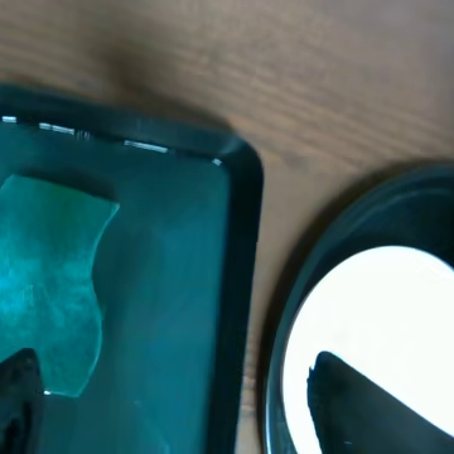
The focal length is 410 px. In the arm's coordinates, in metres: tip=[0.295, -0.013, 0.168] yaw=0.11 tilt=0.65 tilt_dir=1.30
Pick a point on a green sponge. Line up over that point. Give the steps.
Green sponge: pixel (48, 220)
Where the gripper would land: (103, 320)
Gap right in the picture ≈ -0.034 m
Gap up in the picture ≈ 0.057 m
Picture right, in the arm's axes = (cos(yaw), sin(yaw)) = (cos(0.11), sin(0.11)) = (0.994, 0.110)
Picture up, in the arm's axes = (-sin(yaw), cos(yaw)) = (-0.110, 0.994)
Move = gap right × picture right + gap up × picture up = -0.034 × (0.994, 0.110) + 0.057 × (-0.110, 0.994) = (-0.040, 0.053) m
New position = tip + move = (0.295, -0.013) + (-0.040, 0.053) = (0.255, 0.040) m
Distance to move = √((-0.040)² + 0.053²) = 0.066 m
Lined up to begin with (within 0.02 m)? 0.066 ≥ 0.02, so no
